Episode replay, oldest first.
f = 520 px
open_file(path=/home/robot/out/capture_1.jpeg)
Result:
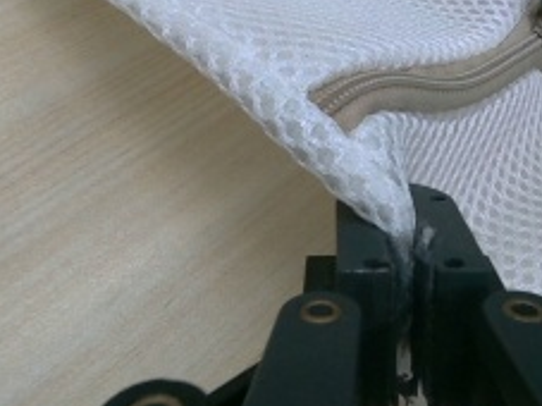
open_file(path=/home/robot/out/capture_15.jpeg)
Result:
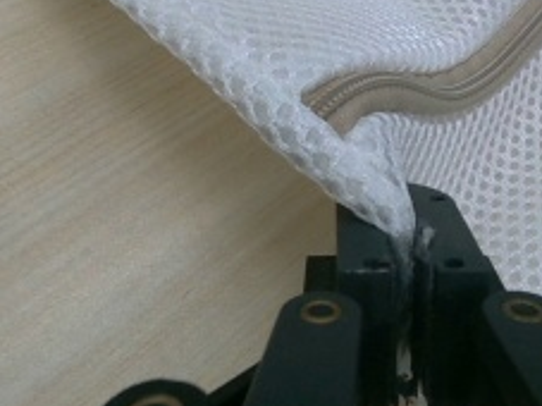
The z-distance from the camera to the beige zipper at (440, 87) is 12.5 centimetres.
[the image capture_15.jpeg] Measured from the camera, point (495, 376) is 6.1 centimetres away.
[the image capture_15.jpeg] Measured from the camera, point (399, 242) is 8.6 centimetres away.
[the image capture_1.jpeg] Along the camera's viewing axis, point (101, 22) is 15.4 centimetres out.
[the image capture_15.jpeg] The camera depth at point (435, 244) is 7.9 centimetres.
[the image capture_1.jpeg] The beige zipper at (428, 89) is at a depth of 13.3 centimetres.
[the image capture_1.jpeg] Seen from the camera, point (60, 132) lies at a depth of 13.8 centimetres.
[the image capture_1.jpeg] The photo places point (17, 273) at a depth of 12.2 centimetres.
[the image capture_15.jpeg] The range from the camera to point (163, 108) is 14.2 centimetres.
